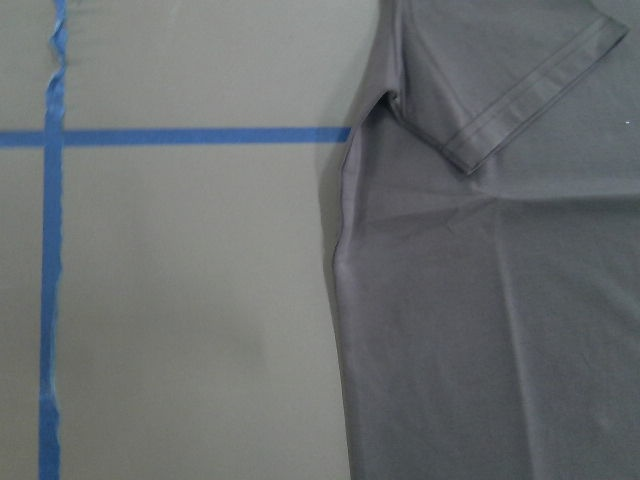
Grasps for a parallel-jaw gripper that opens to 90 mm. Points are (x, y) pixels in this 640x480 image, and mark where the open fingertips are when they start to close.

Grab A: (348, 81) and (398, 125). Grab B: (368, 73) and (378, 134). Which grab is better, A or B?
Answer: A

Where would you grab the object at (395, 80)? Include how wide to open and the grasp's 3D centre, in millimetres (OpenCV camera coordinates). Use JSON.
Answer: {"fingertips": [[348, 89], [401, 121]], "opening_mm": 37, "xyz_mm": [33, -83, 283]}

